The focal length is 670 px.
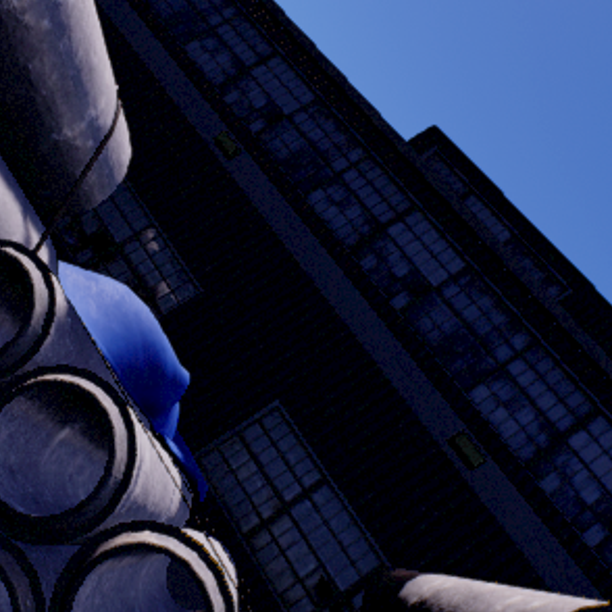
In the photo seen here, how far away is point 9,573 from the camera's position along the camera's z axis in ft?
12.1

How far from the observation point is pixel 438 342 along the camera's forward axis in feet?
34.9

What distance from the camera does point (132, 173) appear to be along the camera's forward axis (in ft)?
35.7

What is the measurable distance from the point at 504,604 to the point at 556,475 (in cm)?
540

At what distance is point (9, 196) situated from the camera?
6.54 m

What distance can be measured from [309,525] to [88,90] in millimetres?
6447

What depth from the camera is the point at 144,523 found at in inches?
155

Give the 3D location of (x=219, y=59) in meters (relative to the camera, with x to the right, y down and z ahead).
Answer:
(-1.62, -4.63, 11.98)

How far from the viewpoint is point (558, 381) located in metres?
10.7

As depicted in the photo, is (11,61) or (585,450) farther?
(585,450)

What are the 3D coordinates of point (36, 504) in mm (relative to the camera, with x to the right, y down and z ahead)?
(-1873, 1367, 4503)

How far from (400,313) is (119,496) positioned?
7298mm

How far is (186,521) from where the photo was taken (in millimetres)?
9262

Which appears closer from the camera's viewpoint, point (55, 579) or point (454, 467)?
point (55, 579)

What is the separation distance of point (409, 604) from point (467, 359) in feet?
14.0

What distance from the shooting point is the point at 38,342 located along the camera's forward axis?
13.7 ft

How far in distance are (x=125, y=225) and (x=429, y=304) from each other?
4994mm

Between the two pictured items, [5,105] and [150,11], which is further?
[150,11]

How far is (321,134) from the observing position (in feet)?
38.2

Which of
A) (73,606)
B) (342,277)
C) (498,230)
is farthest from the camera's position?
(498,230)

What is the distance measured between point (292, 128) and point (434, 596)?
770cm

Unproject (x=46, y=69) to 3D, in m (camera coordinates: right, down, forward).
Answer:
(-2.58, -2.37, 6.12)

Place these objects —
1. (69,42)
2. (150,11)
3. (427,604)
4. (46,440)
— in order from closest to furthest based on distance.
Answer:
(46,440)
(69,42)
(427,604)
(150,11)
